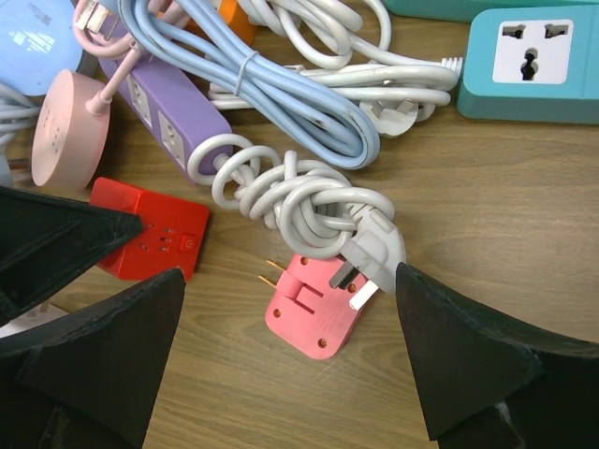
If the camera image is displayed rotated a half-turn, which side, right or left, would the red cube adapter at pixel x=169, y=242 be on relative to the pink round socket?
left
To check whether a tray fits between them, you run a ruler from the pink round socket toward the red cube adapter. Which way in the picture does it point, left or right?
right
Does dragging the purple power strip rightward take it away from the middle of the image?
no
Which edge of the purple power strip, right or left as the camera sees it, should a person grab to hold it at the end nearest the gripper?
right
